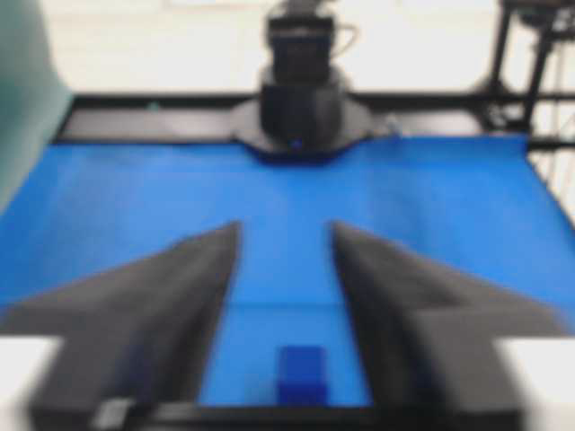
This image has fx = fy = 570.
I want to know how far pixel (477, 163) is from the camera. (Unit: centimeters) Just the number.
76.2
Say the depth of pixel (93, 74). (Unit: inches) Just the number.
95.3
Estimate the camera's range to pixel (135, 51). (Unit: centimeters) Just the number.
269.9
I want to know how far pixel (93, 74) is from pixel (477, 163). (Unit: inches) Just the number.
79.9
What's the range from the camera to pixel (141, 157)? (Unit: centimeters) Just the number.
77.4
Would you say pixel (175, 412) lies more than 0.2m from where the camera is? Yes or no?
no
